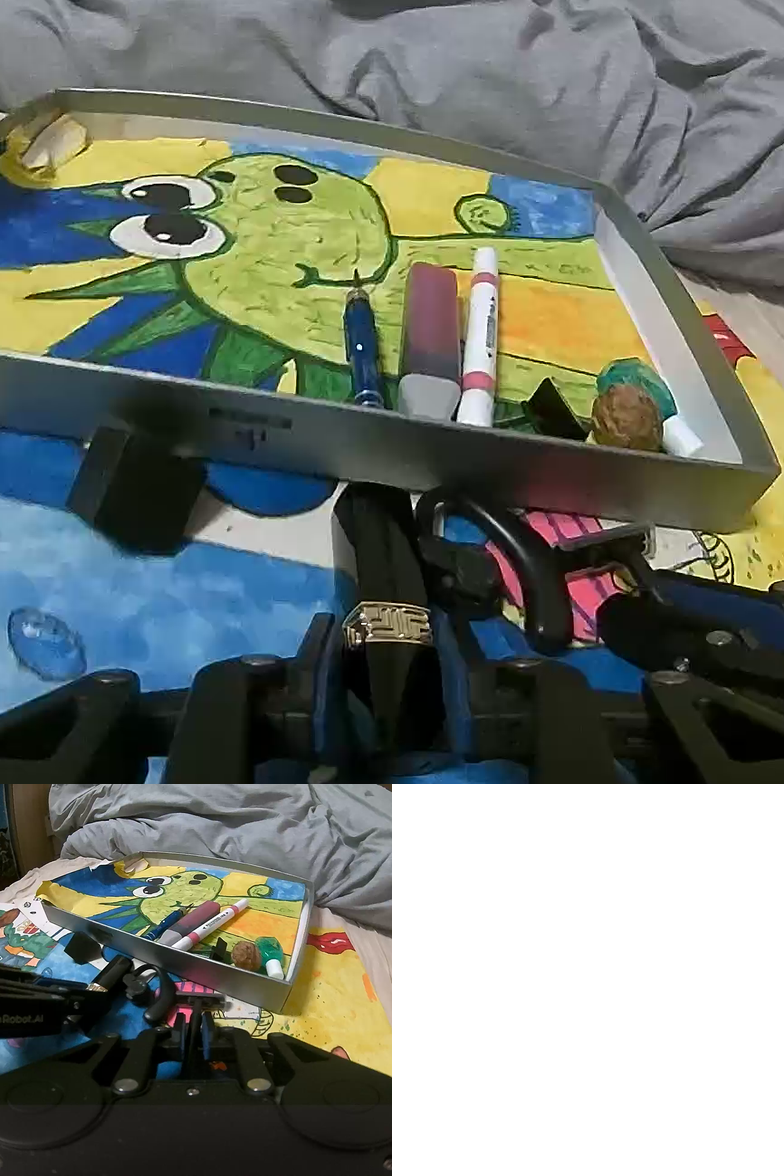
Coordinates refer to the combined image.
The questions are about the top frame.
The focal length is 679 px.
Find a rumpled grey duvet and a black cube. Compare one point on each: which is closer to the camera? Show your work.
Rumpled grey duvet: at (385, 10), depth ≈ 36.6 cm
Black cube: at (136, 486), depth ≈ 17.5 cm
Depths: 17.5 < 36.6
Closer to the camera: black cube
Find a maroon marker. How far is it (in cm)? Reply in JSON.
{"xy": [430, 337], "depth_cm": 25.2}
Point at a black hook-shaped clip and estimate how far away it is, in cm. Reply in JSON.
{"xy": [521, 554], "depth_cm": 19.5}
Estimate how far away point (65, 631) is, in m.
0.156
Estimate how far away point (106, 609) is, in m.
0.164
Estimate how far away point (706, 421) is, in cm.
26.0
